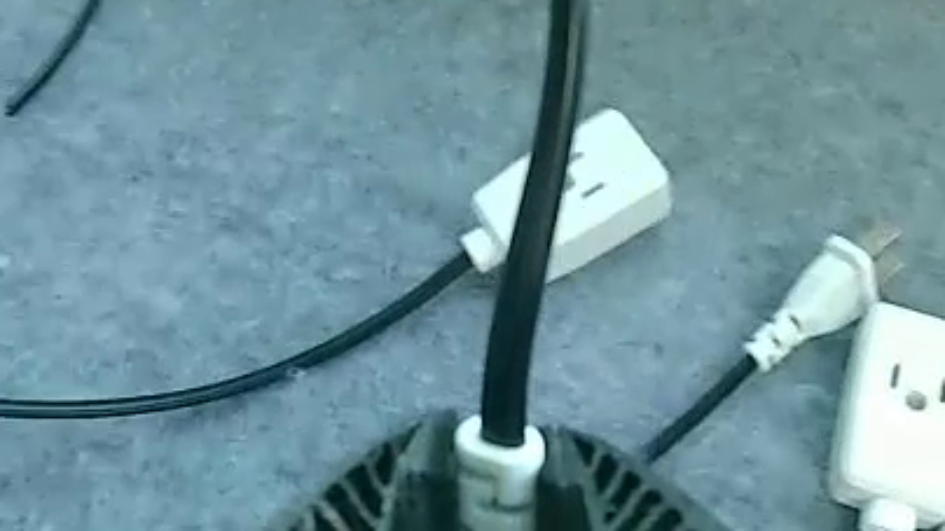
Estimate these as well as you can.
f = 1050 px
- How far away does the small white two-prong plug near (840, 281) sit from the point where this was shot?
- Roughly 268 millimetres.
- What would you say the width of the small white two-prong plug near (840, 281) is?
- Maybe 19 millimetres.
